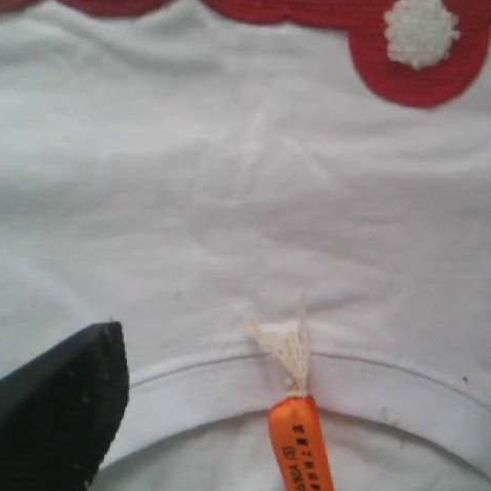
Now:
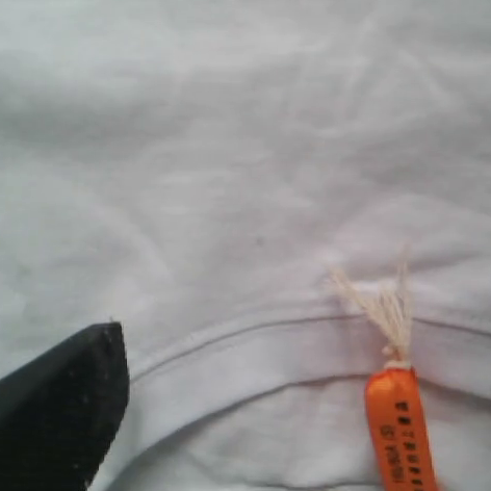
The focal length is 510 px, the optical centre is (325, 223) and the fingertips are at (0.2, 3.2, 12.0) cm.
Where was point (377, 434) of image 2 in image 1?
[280, 455]
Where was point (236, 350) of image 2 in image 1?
[162, 390]
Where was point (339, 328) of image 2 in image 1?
[250, 365]
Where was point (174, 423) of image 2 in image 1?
[111, 457]
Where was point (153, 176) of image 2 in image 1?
[81, 242]
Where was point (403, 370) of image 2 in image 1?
[299, 398]
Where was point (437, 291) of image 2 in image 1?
[331, 329]
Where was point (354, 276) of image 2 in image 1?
[261, 319]
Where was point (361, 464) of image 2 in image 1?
[274, 487]
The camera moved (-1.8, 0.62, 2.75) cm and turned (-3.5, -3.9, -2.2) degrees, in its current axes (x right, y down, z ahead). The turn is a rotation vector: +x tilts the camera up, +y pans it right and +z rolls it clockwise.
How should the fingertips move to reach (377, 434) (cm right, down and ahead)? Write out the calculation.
In image 1: (280, 455)
Lens distortion: small
With the camera's turn undone = (280, 455) rotated by (3.5, 3.9, 2.2) degrees = (308, 416)
Disparity in x = 308 − 377 = -69 px
Pixels from centre = 308 − 325 = -17 px
Depth = (focal length × move right − pixels from centre × move ahead) ÷ disparity = (510 × (-1.8) − (-17) × 2.75) ÷ (-69) = (-918 − (-46.75)) ÷ (-69) = -871.25 ÷ (-69) = 12.6 cm
Right of the camera = (x − centre x) × depth ÷ focal length = (377 − 325) × 12.6 ÷ 510 = 1.3 cm
Down from the camera = (y − centre y) × depth ÷ focal length = (434 − 223) × 12.6 ÷ 510 = 5.2 cm
From the fingertips = (right, down, depth) − fingertips = (1.3, 5.2, 12.6) − (0.2, 3.2, 12.0) = (1.1, 2.0, 0.6) cm
Between the fingers? no
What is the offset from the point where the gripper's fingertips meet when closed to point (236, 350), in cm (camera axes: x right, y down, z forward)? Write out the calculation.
In image 1: (162, 390)
Lens distortion: small
With the camera's turn undone = (162, 390) rotated by (3.5, 3.9, 2.2) degrees = (197, 348)
Disparity in x = 197 − 236 = -39 px
Pixels from centre = 197 − 325 = -128 px
Depth = (focal length × move right − pixels from centre × move ahead) ÷ disparity = (510 × (-1.8) − (-128) × 2.75) ÷ (-39) = (-918 − (-352)) ÷ (-39) = -566 ÷ (-39) = 14.5 cm
Right of the camera = (x − centre x) × depth ÷ focal length = (236 − 325) × 14.5 ÷ 510 = -2.5 cm
Down from the camera = (y − centre y) × depth ÷ focal length = (350 − 223) × 14.5 ÷ 510 = 3.6 cm
From the fingertips = (right, down, depth) − fingertips = (-2.5, 3.6, 14.5) − (0.2, 3.2, 12.0) = (-2.7, 0.4, 2.5) cm
Between the fingers? no
